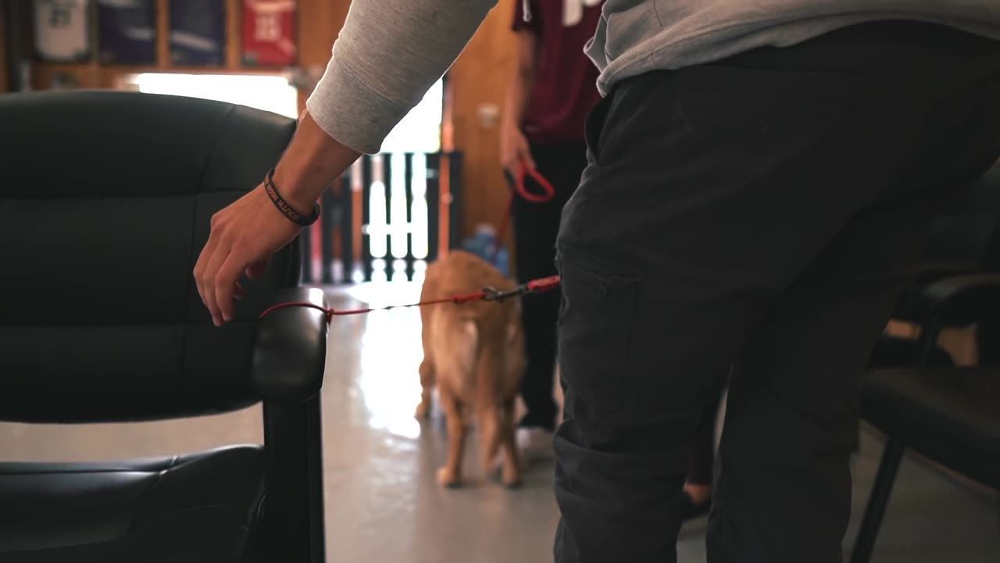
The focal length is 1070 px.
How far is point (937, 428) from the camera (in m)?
1.922
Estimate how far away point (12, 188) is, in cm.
193.8
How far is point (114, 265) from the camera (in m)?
1.906
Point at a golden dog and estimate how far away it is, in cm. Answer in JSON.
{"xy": [473, 360], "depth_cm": 294.8}
